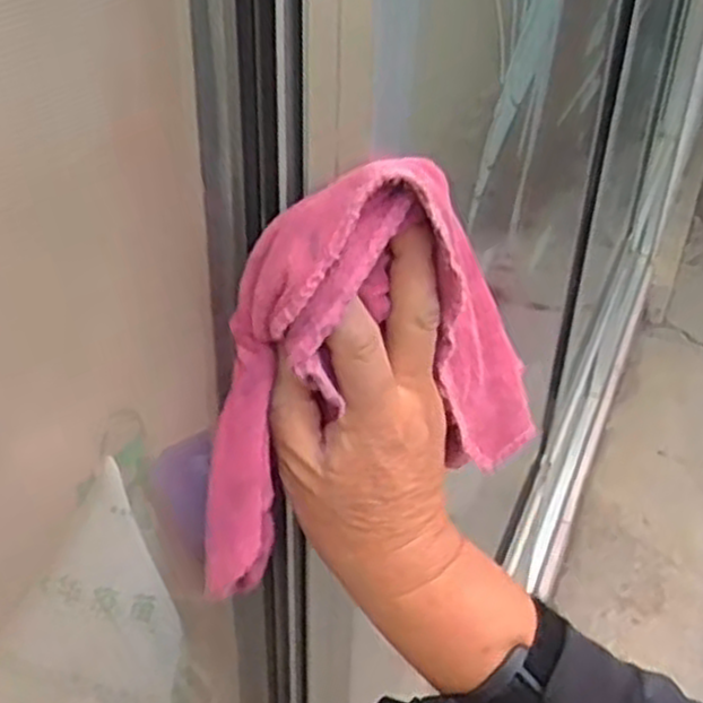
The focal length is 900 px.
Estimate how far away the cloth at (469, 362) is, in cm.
37.5
